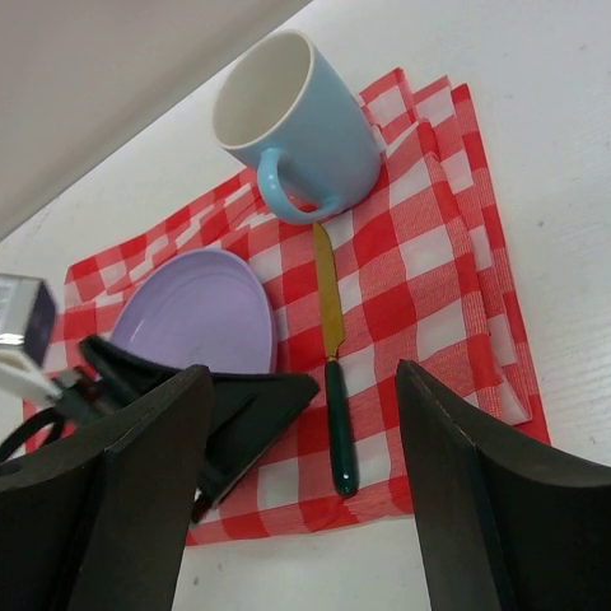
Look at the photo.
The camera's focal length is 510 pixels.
- Width of the light blue ceramic mug please.
- ~0.077 metres.
- Along the viewing direction, how far away is the light blue ceramic mug?
- ~0.274 metres.
- How much does the light blue ceramic mug measure along its longest side?
- ~0.118 metres.
